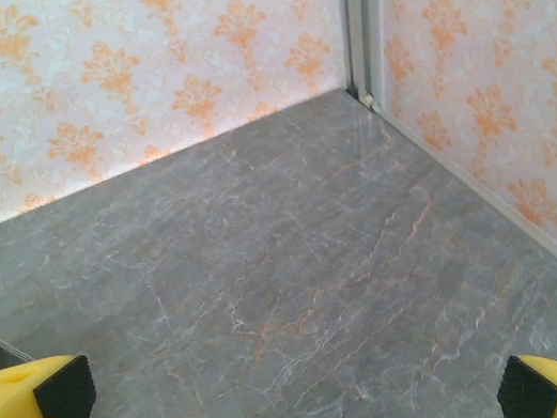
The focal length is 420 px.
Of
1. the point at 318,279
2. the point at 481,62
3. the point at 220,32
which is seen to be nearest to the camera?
the point at 318,279

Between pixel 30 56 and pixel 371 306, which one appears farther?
pixel 30 56

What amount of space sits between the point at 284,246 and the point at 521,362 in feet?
0.90

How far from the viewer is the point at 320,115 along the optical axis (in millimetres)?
482

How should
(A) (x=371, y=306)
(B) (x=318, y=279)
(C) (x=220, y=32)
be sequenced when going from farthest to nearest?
(C) (x=220, y=32) > (B) (x=318, y=279) > (A) (x=371, y=306)

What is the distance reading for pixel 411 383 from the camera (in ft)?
0.83

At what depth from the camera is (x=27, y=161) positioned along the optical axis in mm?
448

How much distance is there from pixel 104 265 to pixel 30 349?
0.279 ft

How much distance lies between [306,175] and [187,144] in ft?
0.57

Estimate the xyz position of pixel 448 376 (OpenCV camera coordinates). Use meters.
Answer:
(0.105, 0.104, 0.251)

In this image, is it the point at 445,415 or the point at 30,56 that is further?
the point at 30,56

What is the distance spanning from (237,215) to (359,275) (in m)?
0.13

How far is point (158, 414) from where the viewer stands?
27.0 centimetres

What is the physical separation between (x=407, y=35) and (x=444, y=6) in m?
0.07

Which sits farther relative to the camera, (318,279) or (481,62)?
(481,62)

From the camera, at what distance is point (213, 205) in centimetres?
40.6

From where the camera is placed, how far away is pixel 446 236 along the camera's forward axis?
1.075 feet

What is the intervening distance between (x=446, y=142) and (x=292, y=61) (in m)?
0.20

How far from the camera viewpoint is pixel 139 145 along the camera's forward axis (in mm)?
489

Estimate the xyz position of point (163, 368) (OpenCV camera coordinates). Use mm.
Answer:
(-81, 112, 293)

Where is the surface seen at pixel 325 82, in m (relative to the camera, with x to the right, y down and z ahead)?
(0.061, -0.163, 0.541)

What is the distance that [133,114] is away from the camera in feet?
1.53

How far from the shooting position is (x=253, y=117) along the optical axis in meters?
0.53
